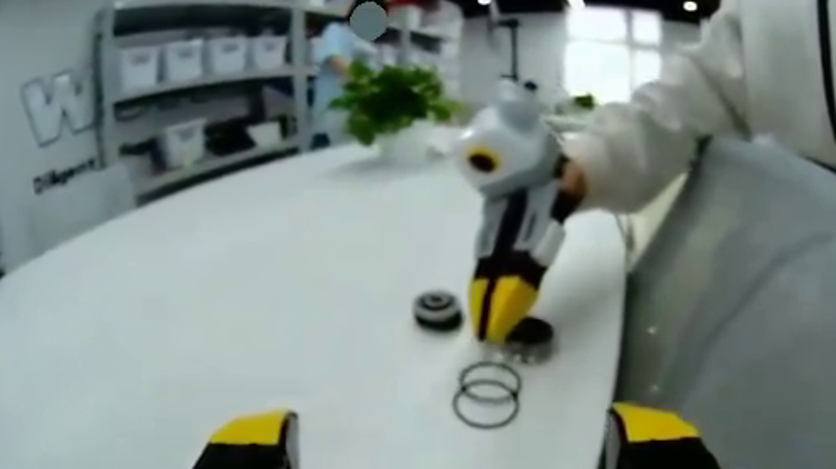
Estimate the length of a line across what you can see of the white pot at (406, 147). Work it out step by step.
True size: about 14.1 cm
Edges: (377, 143), (428, 143)
Size in pixels = 428 - 377 = 51 px
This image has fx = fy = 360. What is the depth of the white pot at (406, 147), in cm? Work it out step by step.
Depth = focal length * true size / size in pixels = 360 * 14.1 / 51 = 99.5 cm
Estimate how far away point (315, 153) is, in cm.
130.4
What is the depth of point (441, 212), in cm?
58.4
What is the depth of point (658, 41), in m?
3.58
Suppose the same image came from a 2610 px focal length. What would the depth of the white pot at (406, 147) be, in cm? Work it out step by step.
Depth = focal length * true size / size in pixels = 2610 * 14.1 / 51 = 721.6 cm
